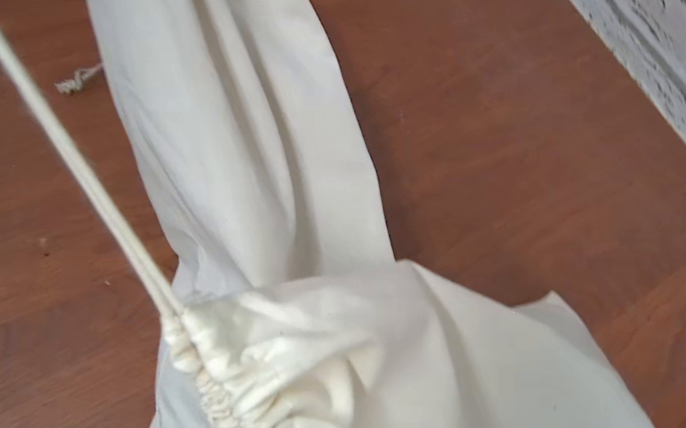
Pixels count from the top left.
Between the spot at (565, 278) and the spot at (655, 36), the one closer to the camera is the spot at (565, 278).
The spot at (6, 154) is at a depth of three hundred eighteen millimetres.
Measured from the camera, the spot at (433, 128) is four hundred twenty-one millimetres away.
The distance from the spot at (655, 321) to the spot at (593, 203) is ninety-eight millimetres.
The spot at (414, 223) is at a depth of three hundred seventy-three millimetres.
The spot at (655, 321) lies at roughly three hundred eighty-seven millimetres from the camera.
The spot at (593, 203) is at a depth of four hundred twenty-five millimetres.
